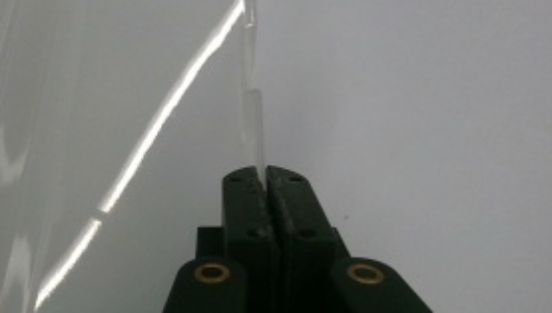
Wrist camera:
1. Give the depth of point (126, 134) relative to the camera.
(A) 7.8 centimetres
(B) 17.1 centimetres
B
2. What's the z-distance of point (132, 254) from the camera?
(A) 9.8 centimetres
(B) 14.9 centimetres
B
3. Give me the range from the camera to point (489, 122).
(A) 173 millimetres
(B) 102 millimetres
A
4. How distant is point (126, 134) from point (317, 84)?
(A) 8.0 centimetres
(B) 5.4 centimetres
A
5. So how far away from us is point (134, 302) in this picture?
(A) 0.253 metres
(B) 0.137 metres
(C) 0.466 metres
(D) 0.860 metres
B
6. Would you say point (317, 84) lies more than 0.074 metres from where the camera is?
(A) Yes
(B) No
A
